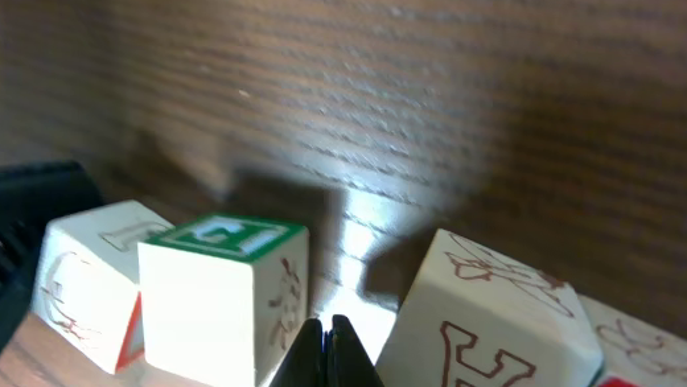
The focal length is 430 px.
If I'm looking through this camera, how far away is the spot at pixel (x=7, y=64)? 14.0 centimetres.
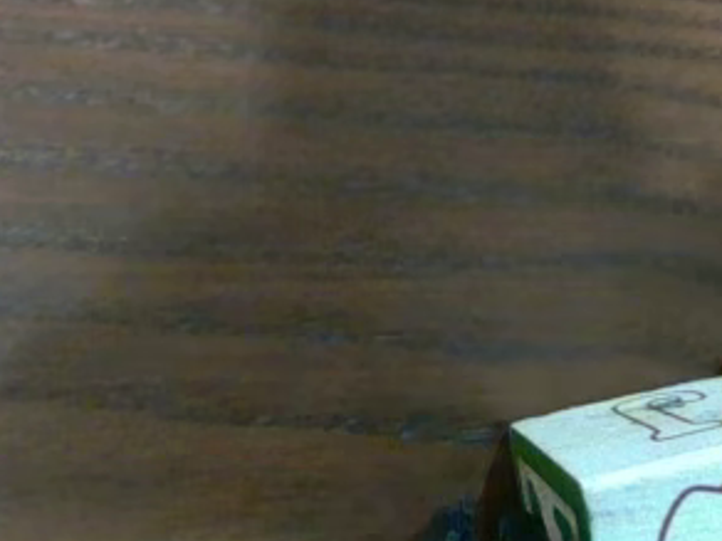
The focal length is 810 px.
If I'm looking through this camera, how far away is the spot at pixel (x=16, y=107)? 9.2 centimetres.
